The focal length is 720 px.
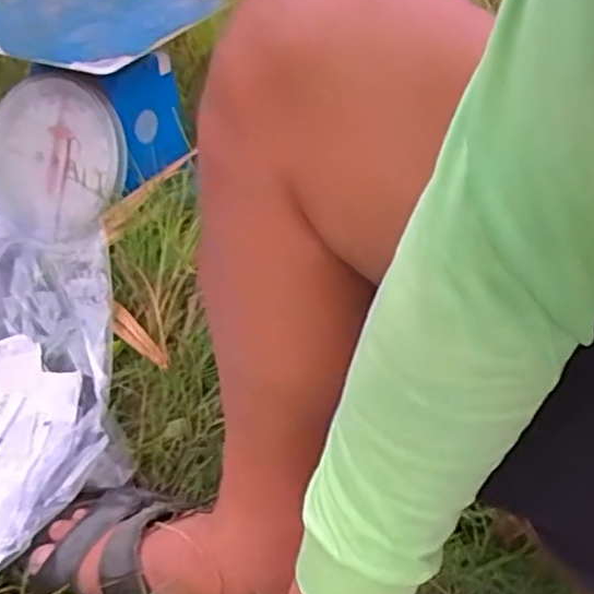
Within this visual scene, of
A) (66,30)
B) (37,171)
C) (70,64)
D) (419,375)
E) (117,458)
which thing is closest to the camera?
(419,375)

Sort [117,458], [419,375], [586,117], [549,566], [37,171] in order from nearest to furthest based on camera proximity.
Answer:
[586,117] < [419,375] < [549,566] < [117,458] < [37,171]

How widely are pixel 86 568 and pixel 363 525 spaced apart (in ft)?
1.068

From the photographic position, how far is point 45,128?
0.911 meters

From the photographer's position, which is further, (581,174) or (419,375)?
(419,375)

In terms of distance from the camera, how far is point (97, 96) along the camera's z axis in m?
0.881

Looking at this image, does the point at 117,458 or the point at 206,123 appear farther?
the point at 117,458

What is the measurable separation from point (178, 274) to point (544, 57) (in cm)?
58.5

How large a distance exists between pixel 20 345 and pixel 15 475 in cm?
13.5

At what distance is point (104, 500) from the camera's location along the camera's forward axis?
635mm

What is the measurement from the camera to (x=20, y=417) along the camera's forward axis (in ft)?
2.300

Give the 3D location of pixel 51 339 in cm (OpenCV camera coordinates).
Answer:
(-24.4, 4.2, 74.6)

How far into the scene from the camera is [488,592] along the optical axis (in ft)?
1.675

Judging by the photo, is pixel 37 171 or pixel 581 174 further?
pixel 37 171

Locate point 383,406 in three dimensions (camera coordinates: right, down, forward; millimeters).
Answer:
(37, 46, 305)

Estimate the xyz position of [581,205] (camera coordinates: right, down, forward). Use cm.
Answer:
(9.8, -3.1, 24.3)

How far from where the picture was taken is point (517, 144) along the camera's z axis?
0.806 feet

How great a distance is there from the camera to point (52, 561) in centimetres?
58.7

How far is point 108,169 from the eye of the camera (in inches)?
34.94

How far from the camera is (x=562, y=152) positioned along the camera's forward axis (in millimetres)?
234

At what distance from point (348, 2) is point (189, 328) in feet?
1.562

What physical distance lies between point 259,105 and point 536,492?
0.232m

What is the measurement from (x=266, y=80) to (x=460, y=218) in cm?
13.4
